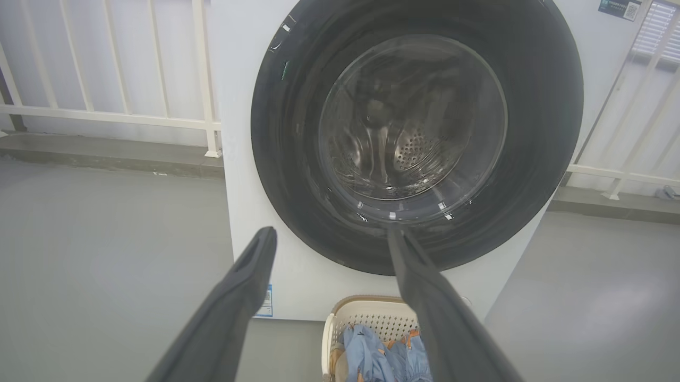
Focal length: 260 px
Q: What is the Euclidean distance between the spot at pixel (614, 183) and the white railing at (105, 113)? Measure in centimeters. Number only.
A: 270
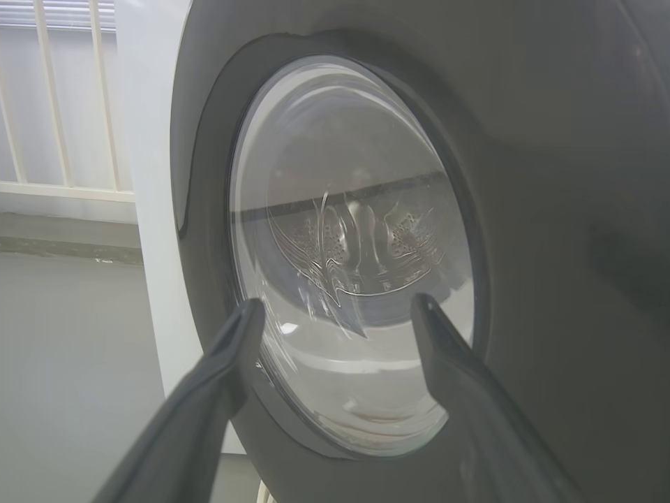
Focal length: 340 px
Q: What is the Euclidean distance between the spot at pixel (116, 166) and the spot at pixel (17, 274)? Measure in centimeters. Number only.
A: 50
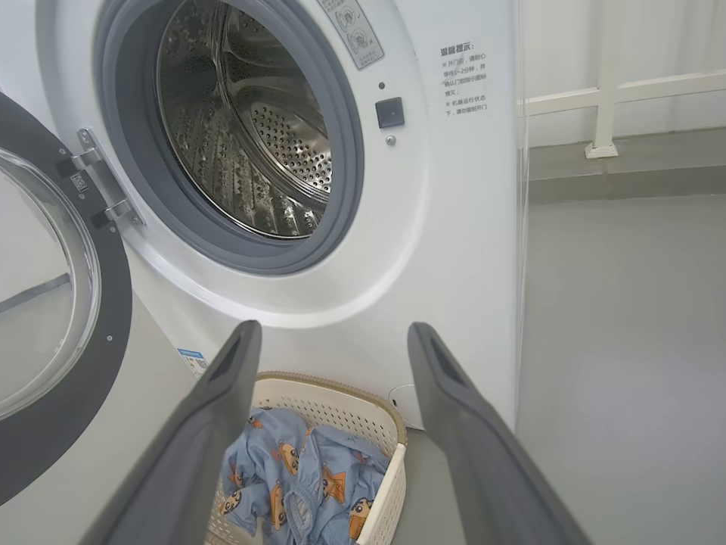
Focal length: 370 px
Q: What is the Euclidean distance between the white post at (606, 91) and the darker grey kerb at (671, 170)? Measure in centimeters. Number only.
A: 26
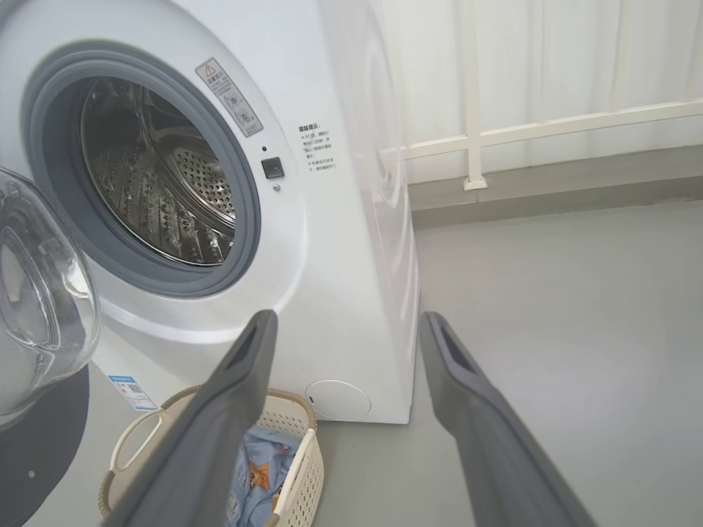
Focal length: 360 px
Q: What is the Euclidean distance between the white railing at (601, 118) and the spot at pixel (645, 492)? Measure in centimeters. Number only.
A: 106
